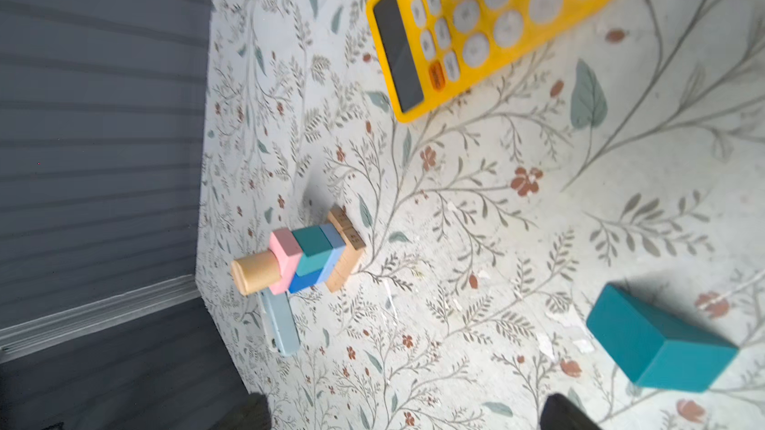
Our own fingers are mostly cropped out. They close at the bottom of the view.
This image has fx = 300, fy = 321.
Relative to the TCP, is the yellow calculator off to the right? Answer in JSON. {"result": true}
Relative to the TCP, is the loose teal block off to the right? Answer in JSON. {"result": true}
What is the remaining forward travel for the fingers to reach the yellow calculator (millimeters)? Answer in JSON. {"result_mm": 149}
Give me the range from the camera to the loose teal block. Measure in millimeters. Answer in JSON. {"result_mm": 137}
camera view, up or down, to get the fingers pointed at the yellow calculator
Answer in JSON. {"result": "up"}
